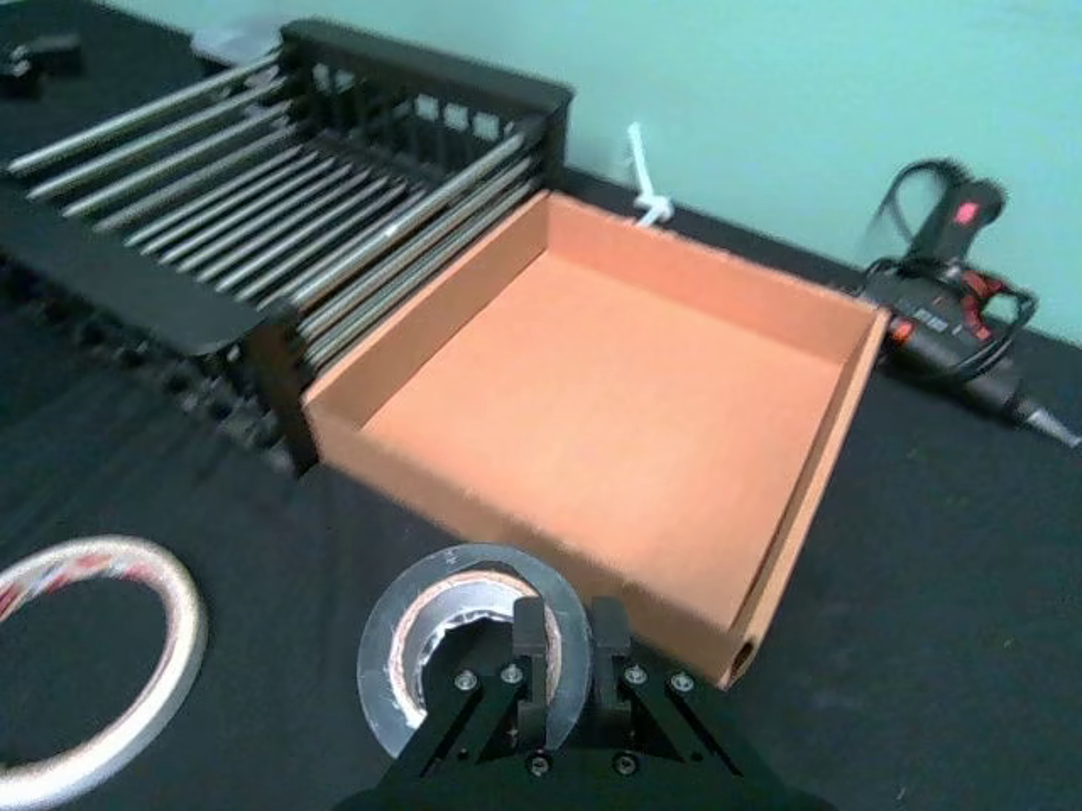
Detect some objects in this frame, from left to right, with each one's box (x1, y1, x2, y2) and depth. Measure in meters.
black metal roller rack: [0, 20, 571, 471], 0.395 m
white tape roll: [0, 536, 206, 811], 0.205 m
brown cardboard box: [306, 194, 884, 684], 0.324 m
white cable tie: [627, 122, 675, 226], 0.439 m
black soldering gun: [859, 161, 1082, 448], 0.325 m
black plastic part: [908, 179, 1006, 264], 0.343 m

